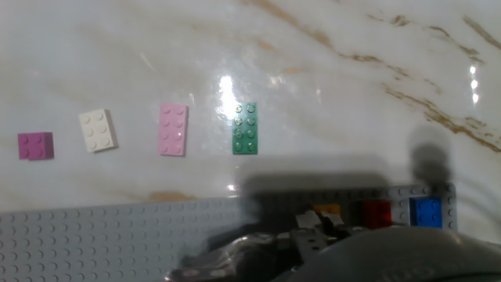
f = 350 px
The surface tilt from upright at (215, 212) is 89 degrees.
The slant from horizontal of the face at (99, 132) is 7 degrees.
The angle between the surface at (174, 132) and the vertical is 88 degrees.
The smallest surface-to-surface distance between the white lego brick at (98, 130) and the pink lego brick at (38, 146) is 2.1 cm.
